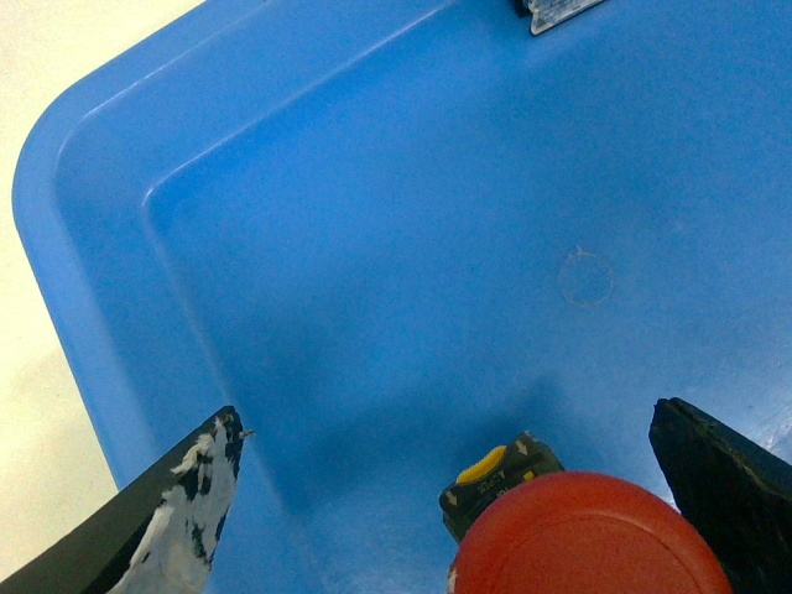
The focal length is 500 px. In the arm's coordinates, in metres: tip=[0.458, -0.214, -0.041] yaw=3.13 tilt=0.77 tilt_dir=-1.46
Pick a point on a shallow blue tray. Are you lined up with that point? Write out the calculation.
Shallow blue tray: at (370, 248)
Where the gripper would land if lowered straight down: (458, 424)
Error right in the picture ~ -0.025 m
Error up in the picture ~ 0.054 m
Picture right, in the arm's axes = (cos(yaw), sin(yaw)) = (cos(3.13), sin(3.13)) = (-1.000, 0.012)
Picture up, in the arm's axes = (-sin(yaw), cos(yaw)) = (-0.012, -1.000)
Move = error right * picture right + error up * picture up = -0.025 * (-1.000, 0.012) + 0.054 * (-0.012, -1.000) = (0.024, -0.054) m
Goal = tip + move = (0.458, -0.214) + (0.024, -0.054) = (0.482, -0.268) m
Distance to move = sqrt(0.024**2 + (-0.054)**2) = 0.059 m
Lined up (within 0.02 m)? 0.059 >= 0.02, so no
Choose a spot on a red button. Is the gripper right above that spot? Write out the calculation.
Red button: at (588, 541)
Where the gripper would land if lowered straight down: (458, 424)
Error right in the picture ~ 0.018 m
Error up in the picture ~ -0.017 m
Picture right, in the arm's axes = (cos(yaw), sin(yaw)) = (cos(3.13), sin(3.13)) = (-1.000, 0.012)
Picture up, in the arm's axes = (-sin(yaw), cos(yaw)) = (-0.012, -1.000)
Move = error right * picture right + error up * picture up = 0.018 * (-1.000, 0.012) + (-0.017) * (-0.012, -1.000) = (-0.018, 0.017) m
Goal = tip + move = (0.458, -0.214) + (-0.018, 0.017) = (0.440, -0.197) m
Distance to move = sqrt((-0.018)**2 + 0.017**2) = 0.025 m
Lined up (within 0.02 m)? 0.025 >= 0.02, so no
